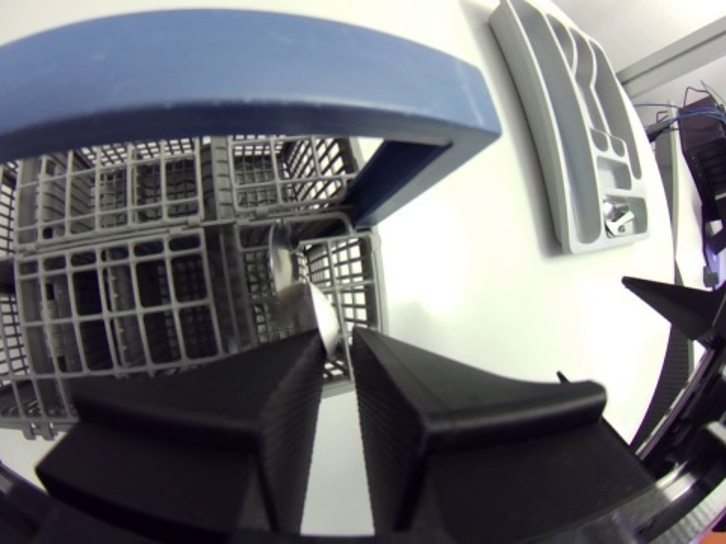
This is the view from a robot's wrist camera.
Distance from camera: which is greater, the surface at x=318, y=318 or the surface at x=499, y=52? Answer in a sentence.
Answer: Ranking the surface at x=318, y=318 and the surface at x=499, y=52 by depth, the farther comes out as the surface at x=499, y=52.
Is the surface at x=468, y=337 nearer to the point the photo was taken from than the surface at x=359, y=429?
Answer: no
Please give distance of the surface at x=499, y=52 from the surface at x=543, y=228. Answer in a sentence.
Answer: distance from the surface at x=499, y=52 to the surface at x=543, y=228 is roughly 0.244 m
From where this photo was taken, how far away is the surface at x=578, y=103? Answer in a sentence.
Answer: The camera sees the surface at x=578, y=103 at a depth of 0.341 m.
